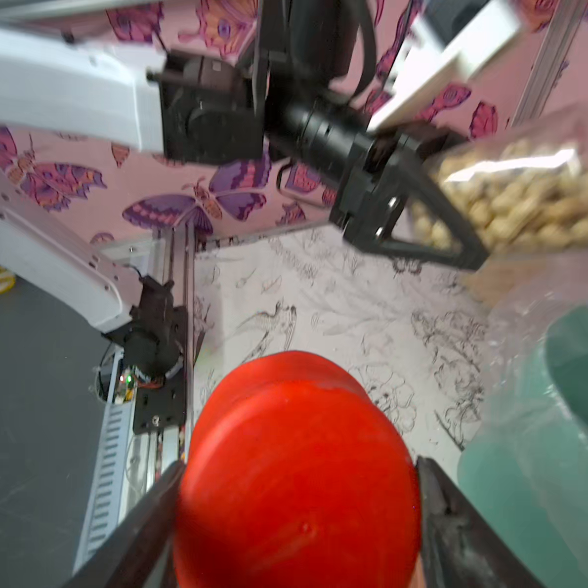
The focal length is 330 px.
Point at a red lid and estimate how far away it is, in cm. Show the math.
Pixel: (301, 511)
Edge pixels: (185, 472), (415, 472)
Span in the image = 415 - 185 = 230 px
Physical span ≈ 5.7 cm
Distance from the camera = focal length · physical span / span in the image = 330 · 5.7 / 230 = 8.2 cm
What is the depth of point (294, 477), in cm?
7.9
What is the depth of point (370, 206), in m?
0.213
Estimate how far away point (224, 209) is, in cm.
72.7
